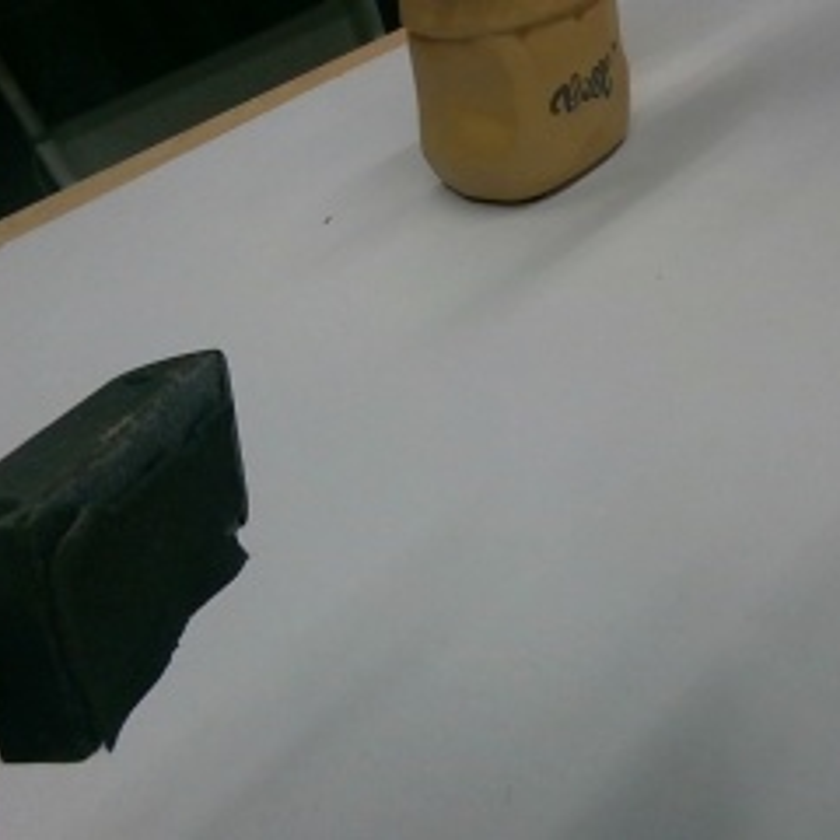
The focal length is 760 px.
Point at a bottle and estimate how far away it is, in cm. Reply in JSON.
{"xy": [516, 61], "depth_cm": 25.0}
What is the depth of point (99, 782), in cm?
14.9
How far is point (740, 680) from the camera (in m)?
0.140
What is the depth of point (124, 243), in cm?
33.2
